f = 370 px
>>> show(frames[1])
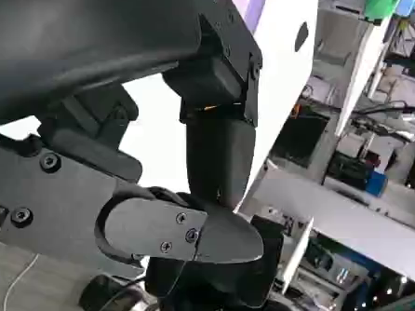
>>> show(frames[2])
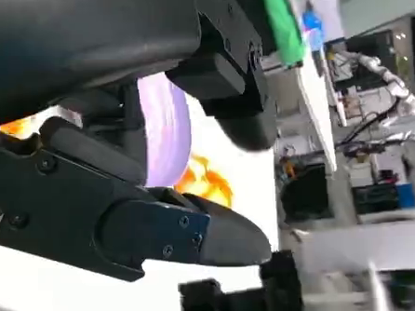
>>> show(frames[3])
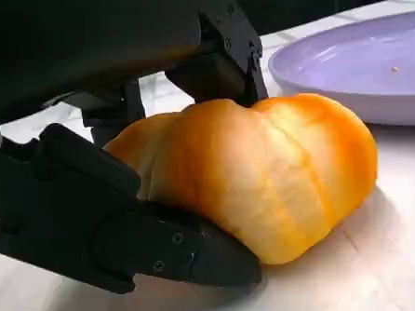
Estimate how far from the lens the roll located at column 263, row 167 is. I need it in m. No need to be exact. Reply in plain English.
0.1 m, roughly.

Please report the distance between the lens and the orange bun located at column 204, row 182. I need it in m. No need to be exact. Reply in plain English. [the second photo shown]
Its depth is about 0.5 m.

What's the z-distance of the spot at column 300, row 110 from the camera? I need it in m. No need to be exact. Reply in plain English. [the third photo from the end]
I'd estimate 2.9 m.

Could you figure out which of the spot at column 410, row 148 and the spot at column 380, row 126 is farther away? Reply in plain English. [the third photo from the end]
The spot at column 410, row 148 is the more distant one.

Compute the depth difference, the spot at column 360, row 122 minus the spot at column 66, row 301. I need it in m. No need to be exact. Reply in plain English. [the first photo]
Close to 0.9 m.

